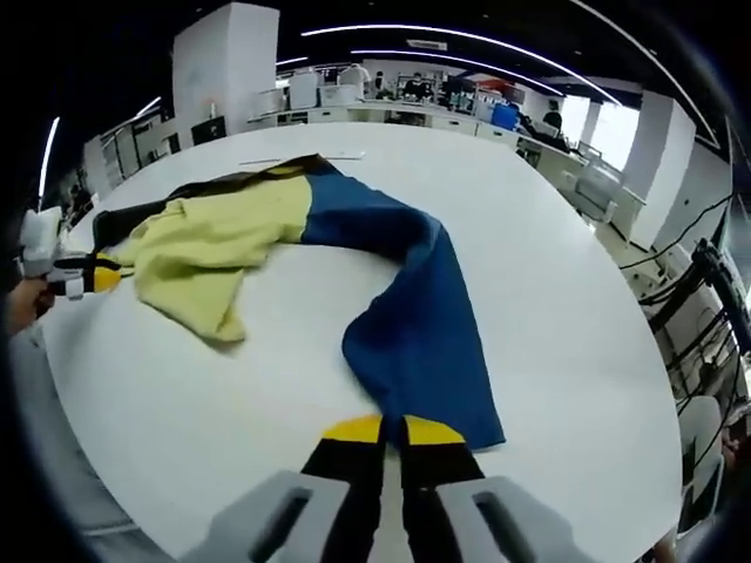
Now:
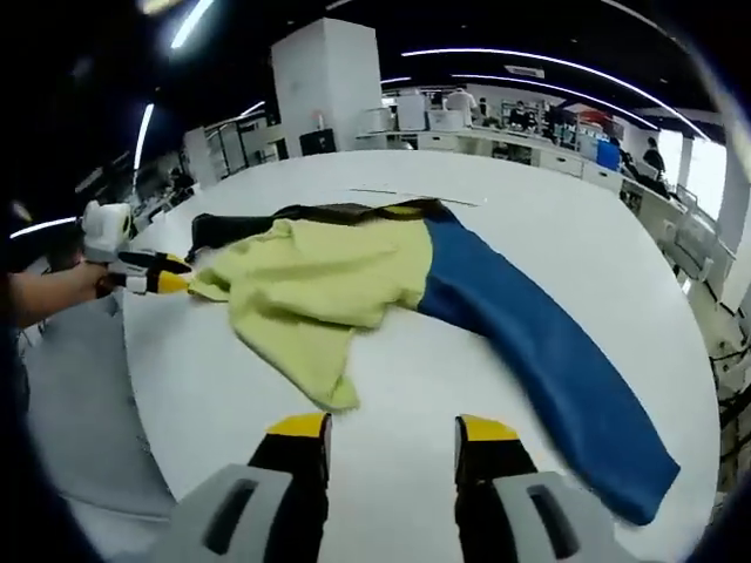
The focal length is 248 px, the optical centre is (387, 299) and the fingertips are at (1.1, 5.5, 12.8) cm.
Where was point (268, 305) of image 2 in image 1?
[165, 266]
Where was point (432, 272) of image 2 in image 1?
[312, 212]
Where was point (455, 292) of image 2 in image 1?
[335, 223]
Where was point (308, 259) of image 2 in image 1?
[198, 224]
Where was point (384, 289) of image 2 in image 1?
[268, 232]
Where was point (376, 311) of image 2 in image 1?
[261, 250]
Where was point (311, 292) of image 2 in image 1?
[202, 248]
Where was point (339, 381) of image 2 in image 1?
[226, 317]
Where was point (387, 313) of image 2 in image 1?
[272, 250]
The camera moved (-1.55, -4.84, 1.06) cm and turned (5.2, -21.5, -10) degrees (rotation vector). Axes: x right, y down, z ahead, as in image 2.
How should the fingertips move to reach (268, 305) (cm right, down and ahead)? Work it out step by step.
Match in image 1: (165, 266)
Lens distortion: too large to triangulate
Depth by eye ~ 23.7 cm
Right of the camera ~ -12.4 cm
Down from the camera ~ 0.6 cm
From the fingertips = (right, down, depth) - fingertips = (-12.4, 0.6, 23.7) - (1.1, 5.5, 12.8) = (-13.5, -4.9, 10.9) cm
Between the fingers? no
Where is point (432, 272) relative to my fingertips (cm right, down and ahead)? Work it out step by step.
Match in image 1: (312, 212)
Lens distortion: too large to triangulate
Depth by eye ~ 25.4 cm
Right of the camera = (x - centre x) * depth / focal length = (432 - 387) * 25.4 / 248 = 4.6 cm
Down from the camera = (y - centre y) * depth / focal length = (272 - 299) * 25.4 / 248 = -2.8 cm
From the fingertips = (right, down, depth) - fingertips = (4.6, -2.8, 25.4) - (1.1, 5.5, 12.8) = (3.5, -8.3, 12.6) cm
Between the fingers? no
